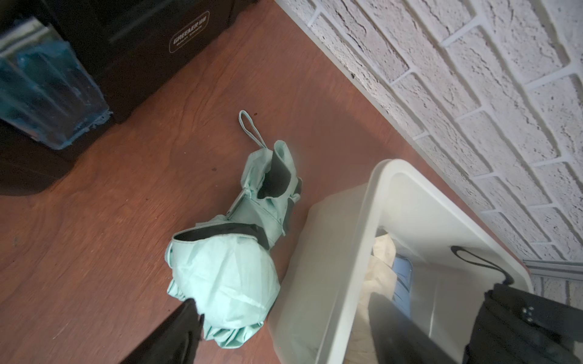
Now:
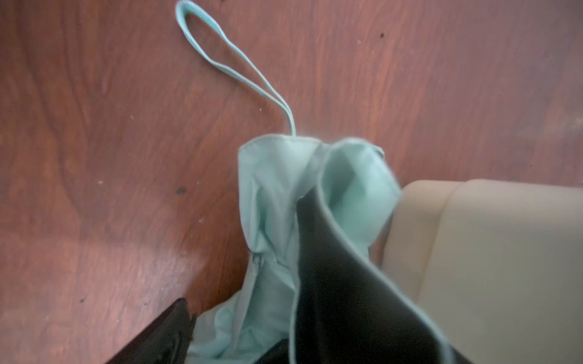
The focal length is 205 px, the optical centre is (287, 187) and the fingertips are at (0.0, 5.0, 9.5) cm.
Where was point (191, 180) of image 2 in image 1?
[220, 167]
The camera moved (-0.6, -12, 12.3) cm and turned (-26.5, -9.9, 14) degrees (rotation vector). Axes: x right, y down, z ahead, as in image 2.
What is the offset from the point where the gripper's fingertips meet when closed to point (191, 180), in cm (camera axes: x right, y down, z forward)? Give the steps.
Same point in image 1: (220, 167)
Lens distortion: small
With the camera's turn undone = (220, 167) rotated by (26.5, 9.9, -14) degrees = (235, 79)
Shift in y = 79 - 180 = -101 px
Pixels from centre = 79 - 187 = -108 px
Depth = (focal length * move down - pixels from centre * move ahead) / shift = (205 * (-12) - (-108) * 12.3) / (-101) = (-2460 - (-1328.4)) / (-101) = -1131.6 / (-101) = 11.2 cm
Right of the camera = (x - centre x) * depth / focal length = (191 - 287) * 11.2 / 205 = -5.2 cm
Down from the camera = (y - centre y) * depth / focal length = (180 - 187) * 11.2 / 205 = -0.4 cm
From the fingertips = (right, down, depth) - fingertips = (-5.2, -0.4, 11.2) - (0.0, 5.0, 9.5) = (-5.2, -5.4, 1.7) cm
If I closed now, would that point be between the fingertips? no
